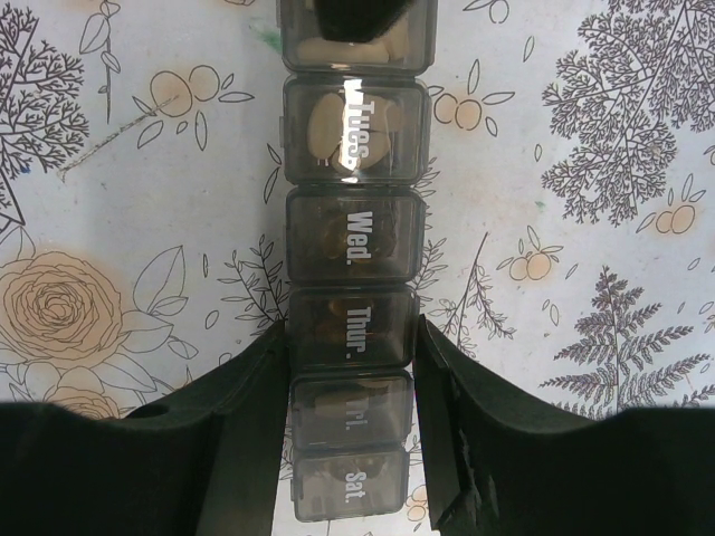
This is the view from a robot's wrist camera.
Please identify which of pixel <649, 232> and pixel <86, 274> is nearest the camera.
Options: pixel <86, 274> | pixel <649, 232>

pixel <86, 274>

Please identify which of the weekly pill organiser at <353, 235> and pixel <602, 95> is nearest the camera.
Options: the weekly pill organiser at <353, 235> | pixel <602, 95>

the weekly pill organiser at <353, 235>

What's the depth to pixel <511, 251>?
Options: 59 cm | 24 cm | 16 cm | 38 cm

16 cm

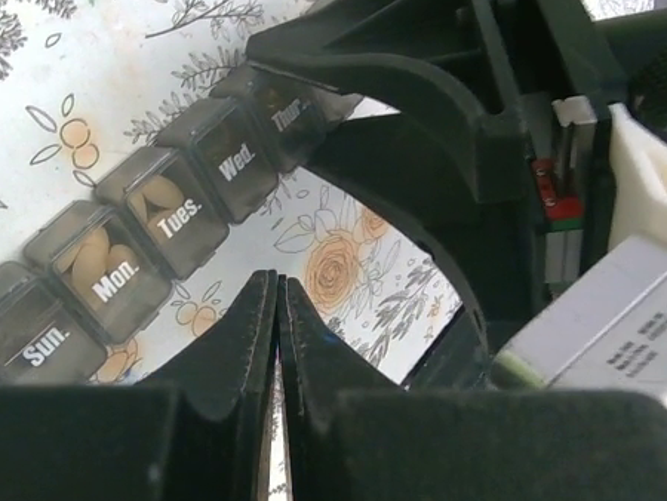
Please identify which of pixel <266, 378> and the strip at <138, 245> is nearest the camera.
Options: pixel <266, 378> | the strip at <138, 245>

pixel <266, 378>

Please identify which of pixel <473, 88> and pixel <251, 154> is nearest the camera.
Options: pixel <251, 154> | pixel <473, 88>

pixel <473, 88>

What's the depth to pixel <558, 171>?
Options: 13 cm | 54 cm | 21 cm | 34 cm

13 cm

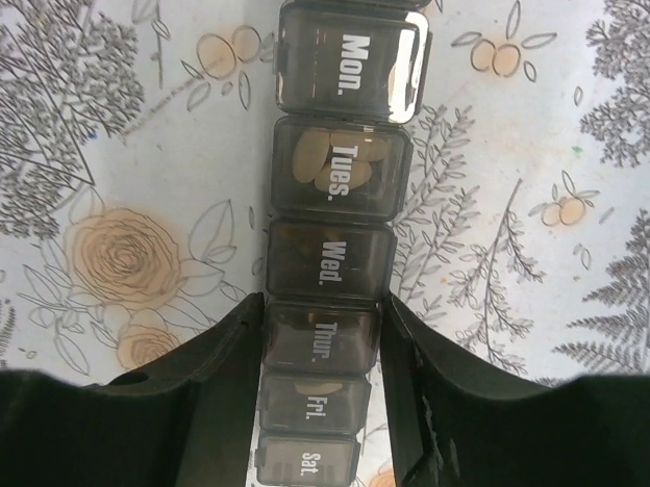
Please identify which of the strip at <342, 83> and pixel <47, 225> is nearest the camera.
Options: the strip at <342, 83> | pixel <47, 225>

the strip at <342, 83>

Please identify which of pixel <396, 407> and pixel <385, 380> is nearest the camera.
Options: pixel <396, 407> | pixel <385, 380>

pixel <396, 407>

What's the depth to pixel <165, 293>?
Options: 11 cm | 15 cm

15 cm

